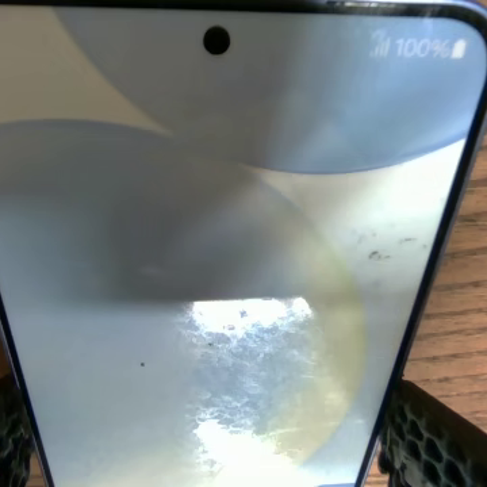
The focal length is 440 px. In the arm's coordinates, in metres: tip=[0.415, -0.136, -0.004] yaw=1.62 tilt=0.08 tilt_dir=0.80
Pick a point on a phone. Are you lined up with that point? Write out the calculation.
Phone: at (211, 149)
Spot straight below the gripper: (213, 400)
Offset right in the picture ≈ 0.000 m
Offset up in the picture ≈ 0.057 m
Picture right, in the arm's axes = (cos(yaw), sin(yaw)) = (cos(1.62), sin(1.62)) = (-0.049, 0.999)
Picture up, in the arm's axes = (-sin(yaw), cos(yaw)) = (-0.999, -0.049)
Move = offset right × picture right + offset up × picture up = 0.000 × (-0.049, 0.999) + 0.057 × (-0.999, -0.049) = (-0.057, -0.003) m
Goal = tip + move = (0.415, -0.136) + (-0.057, -0.003) = (0.358, -0.139) m
Distance to move = √((-0.057)² + (-0.003)²) = 0.057 m
Lined up (within 0.02 m)? 0.057 ≥ 0.02, so no
